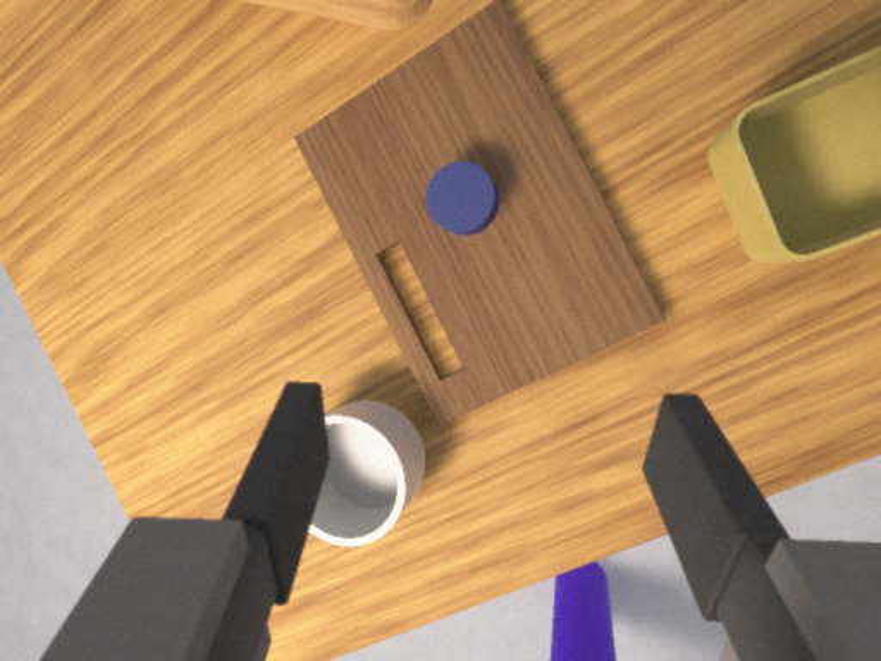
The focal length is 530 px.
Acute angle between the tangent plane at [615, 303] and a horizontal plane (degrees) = 0
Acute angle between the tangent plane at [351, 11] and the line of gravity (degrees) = 0
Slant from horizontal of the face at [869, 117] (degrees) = 0
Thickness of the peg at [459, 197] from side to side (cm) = 3.7
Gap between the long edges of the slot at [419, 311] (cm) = 1.7
